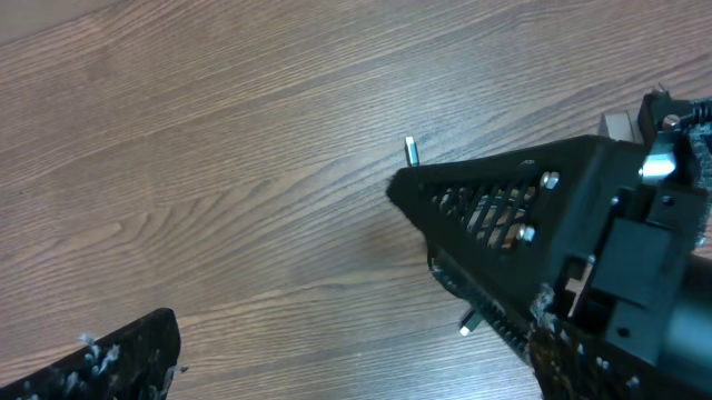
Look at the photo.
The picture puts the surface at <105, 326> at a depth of 0.417 m.
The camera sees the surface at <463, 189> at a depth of 0.141 m.
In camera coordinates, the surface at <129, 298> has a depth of 0.414 m.
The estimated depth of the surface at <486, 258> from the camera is 0.117 m.
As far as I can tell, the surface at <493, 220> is 0.129 m from the camera.
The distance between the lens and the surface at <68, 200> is 0.429 m.
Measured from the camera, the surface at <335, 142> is 0.387 m away.
